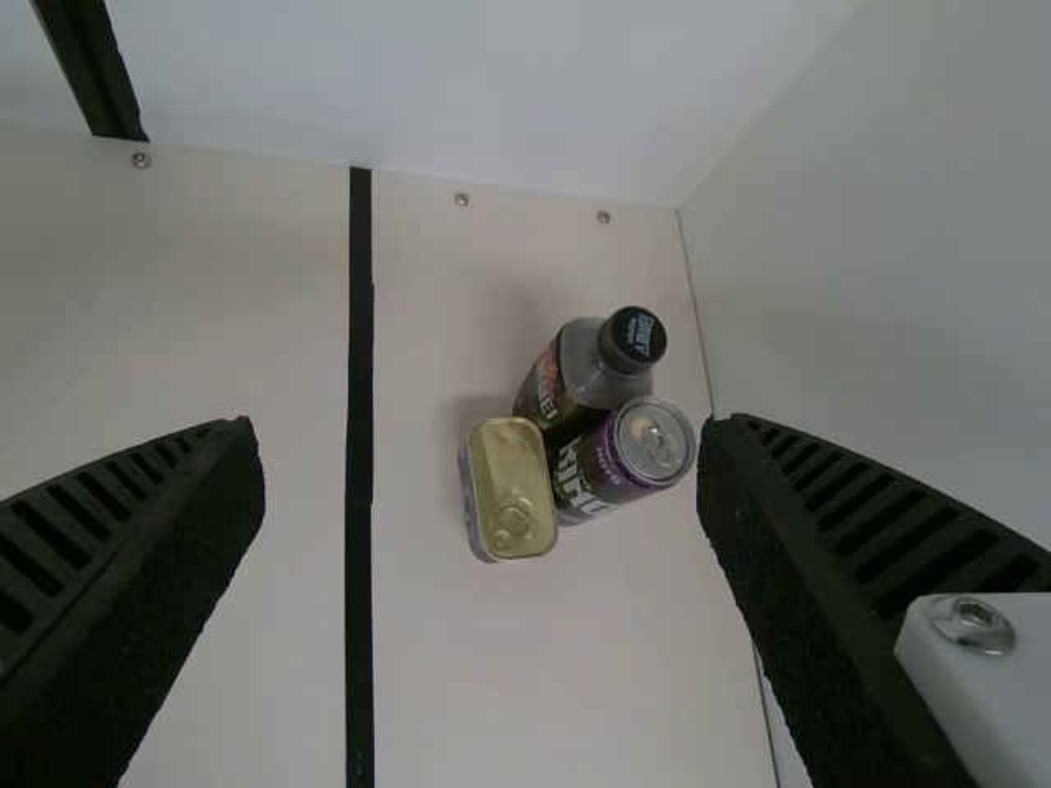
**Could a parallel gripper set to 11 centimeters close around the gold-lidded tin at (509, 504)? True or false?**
true

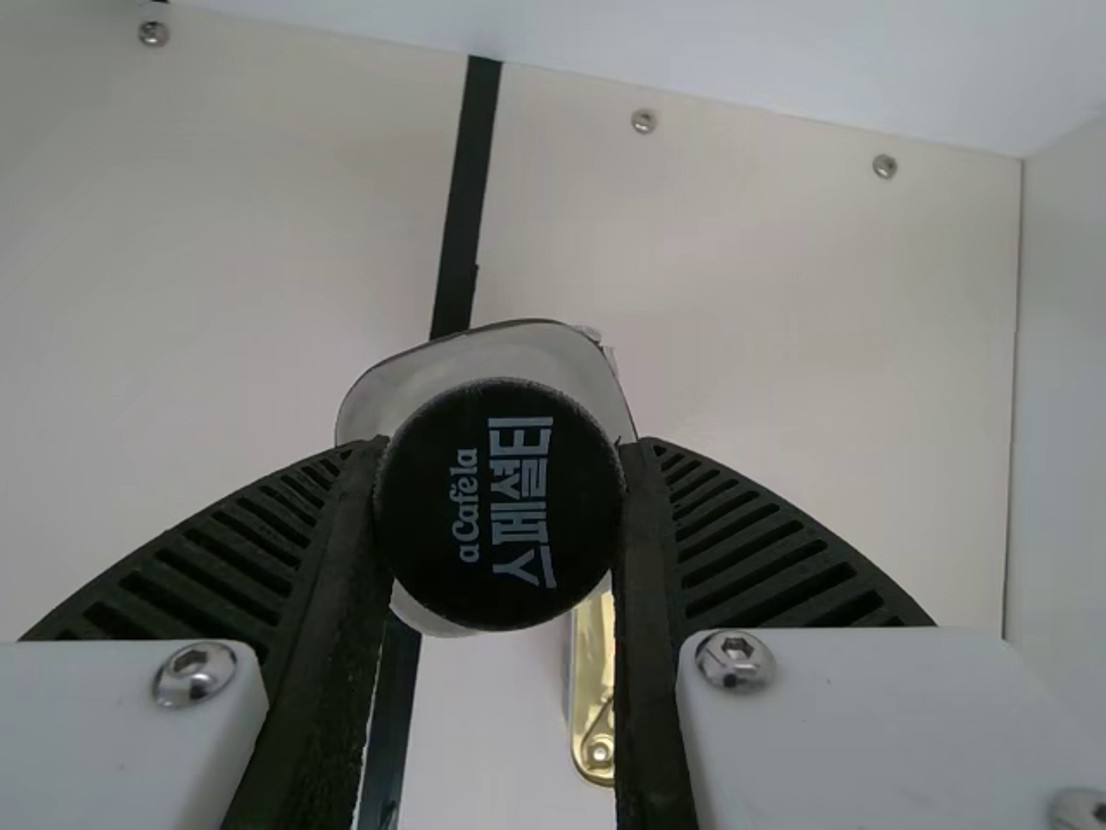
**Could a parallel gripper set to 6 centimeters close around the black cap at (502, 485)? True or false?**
true

